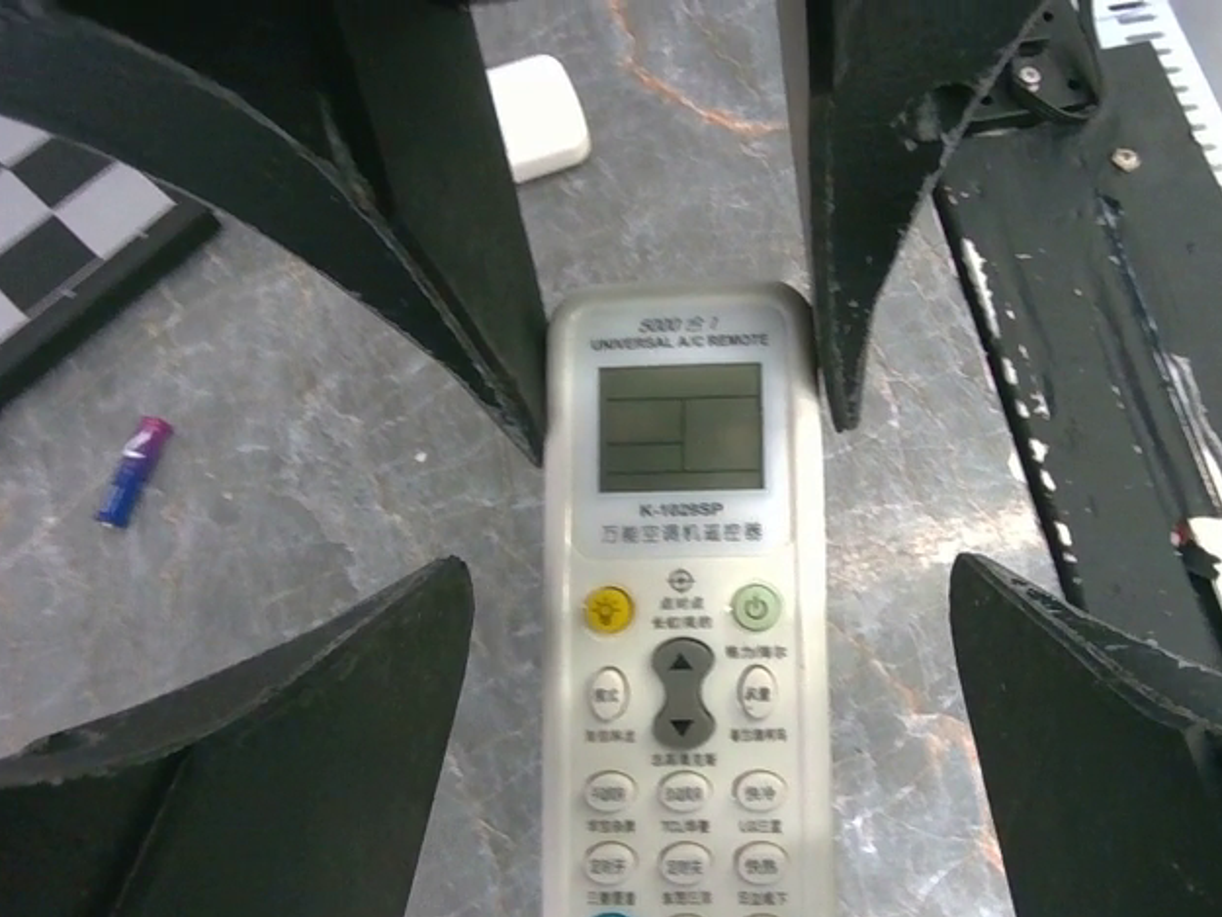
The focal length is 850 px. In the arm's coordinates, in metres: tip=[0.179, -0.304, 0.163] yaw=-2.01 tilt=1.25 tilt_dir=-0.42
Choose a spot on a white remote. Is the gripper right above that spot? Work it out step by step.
White remote: at (685, 523)
Going straight down, the gripper lands at: (708, 577)
Offset right in the picture ≈ -0.003 m
Offset up in the picture ≈ 0.007 m
Picture right, in the arm's axes = (cos(yaw), sin(yaw)) = (cos(-2.01), sin(-2.01)) = (-0.425, -0.905)
Picture up, in the arm's axes = (-sin(yaw), cos(yaw)) = (0.905, -0.425)
Move = offset right × picture right + offset up × picture up = -0.003 × (-0.425, -0.905) + 0.007 × (0.905, -0.425) = (0.008, 0.000) m
Target = tip + move = (0.179, -0.304) + (0.008, 0.000) = (0.187, -0.304) m
Distance to move = √(0.008² + 0.000²) = 0.008 m
Lined up (within 0.02 m)? 0.008 < 0.02, so yes
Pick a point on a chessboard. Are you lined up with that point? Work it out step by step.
Chessboard: at (30, 233)
Going straight down, the gripper lands at: (708, 577)
Offset right in the picture ≈ -0.289 m
Offset up in the picture ≈ 0.180 m
Picture right, in the arm's axes = (cos(yaw), sin(yaw)) = (cos(-2.01), sin(-2.01)) = (-0.425, -0.905)
Picture up, in the arm's axes = (-sin(yaw), cos(yaw)) = (0.905, -0.425)
Move = offset right × picture right + offset up × picture up = -0.289 × (-0.425, -0.905) + 0.180 × (0.905, -0.425) = (0.286, 0.185) m
Target = tip + move = (0.179, -0.304) + (0.286, 0.185) = (0.465, -0.119) m
Distance to move = √(0.286² + 0.185²) = 0.341 m
Lined up (within 0.02 m)? 0.341 ≥ 0.02, so no
